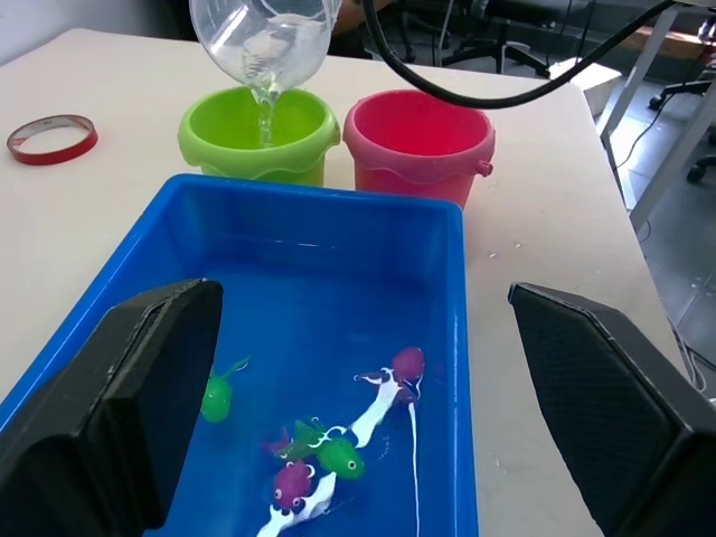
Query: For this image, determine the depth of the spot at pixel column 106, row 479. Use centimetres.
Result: 5.5 centimetres
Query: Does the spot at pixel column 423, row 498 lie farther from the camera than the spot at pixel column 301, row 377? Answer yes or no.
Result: no
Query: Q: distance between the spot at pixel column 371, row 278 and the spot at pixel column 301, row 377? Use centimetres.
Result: 9.3 centimetres
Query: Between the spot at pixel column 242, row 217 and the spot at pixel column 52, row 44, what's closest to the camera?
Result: the spot at pixel column 242, row 217
